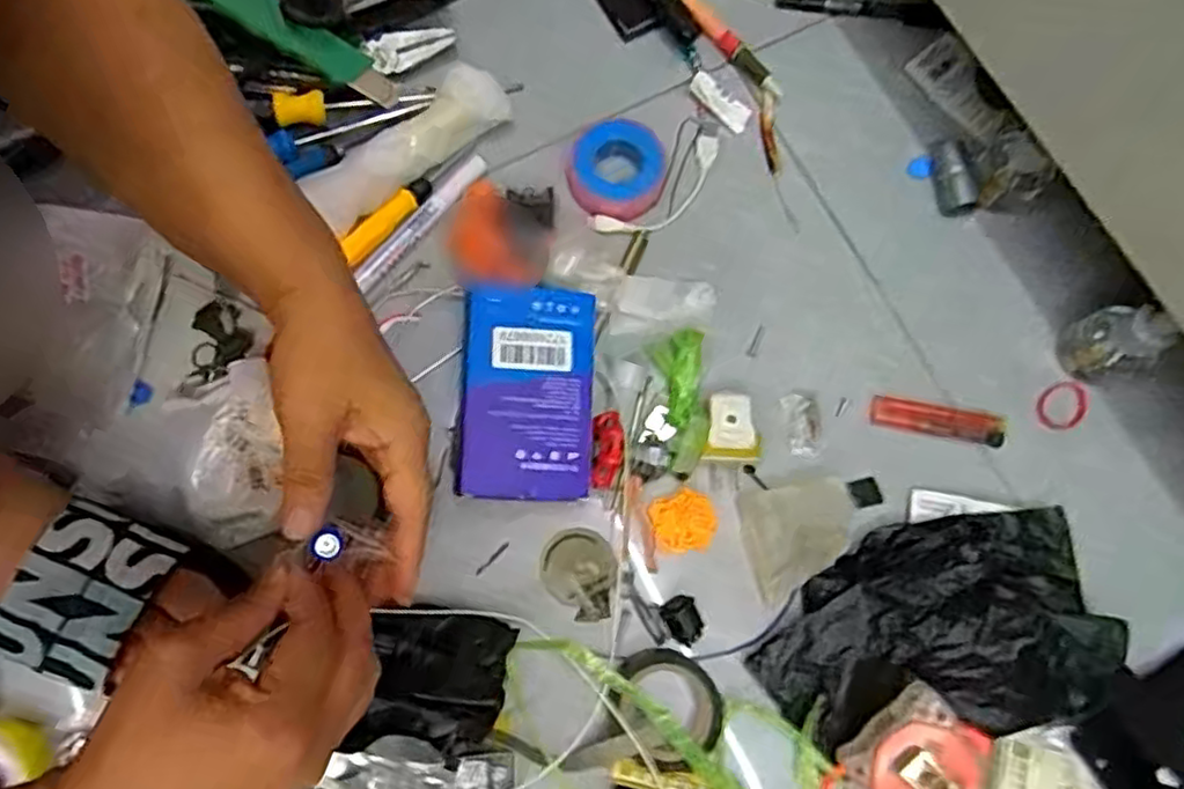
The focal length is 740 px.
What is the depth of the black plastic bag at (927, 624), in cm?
43.9
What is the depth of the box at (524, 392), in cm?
46.0
